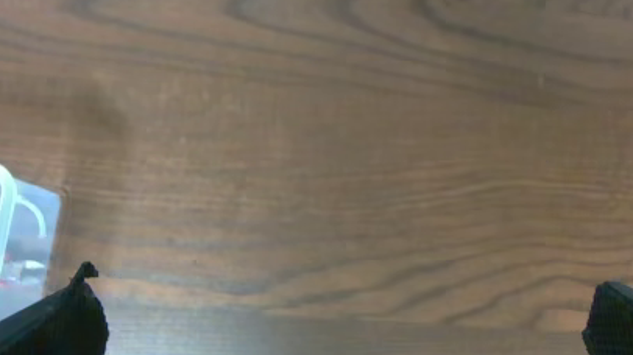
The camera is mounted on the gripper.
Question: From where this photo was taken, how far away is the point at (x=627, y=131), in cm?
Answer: It's about 44.4 cm away.

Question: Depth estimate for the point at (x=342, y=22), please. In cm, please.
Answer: Roughly 44.9 cm.

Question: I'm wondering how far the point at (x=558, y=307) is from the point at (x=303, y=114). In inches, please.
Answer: Straight line: 10.6 in.

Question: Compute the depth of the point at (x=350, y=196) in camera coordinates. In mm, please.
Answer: Close to 428 mm.

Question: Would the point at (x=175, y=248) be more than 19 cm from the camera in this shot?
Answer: yes

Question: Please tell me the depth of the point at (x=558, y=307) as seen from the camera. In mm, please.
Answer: Its depth is about 421 mm.

